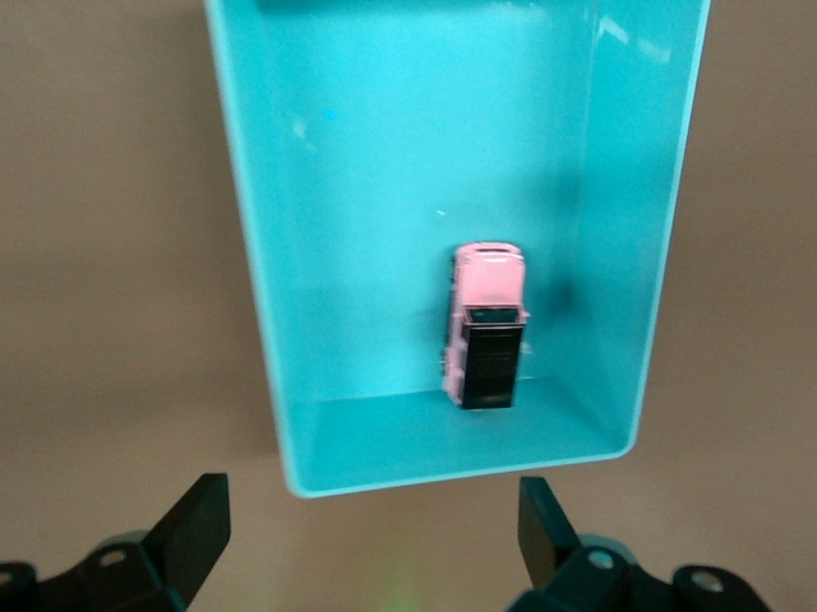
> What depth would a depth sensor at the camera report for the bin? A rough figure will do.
38 cm
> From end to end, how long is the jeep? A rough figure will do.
13 cm
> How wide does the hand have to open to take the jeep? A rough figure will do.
6 cm
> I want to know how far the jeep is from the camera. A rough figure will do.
36 cm
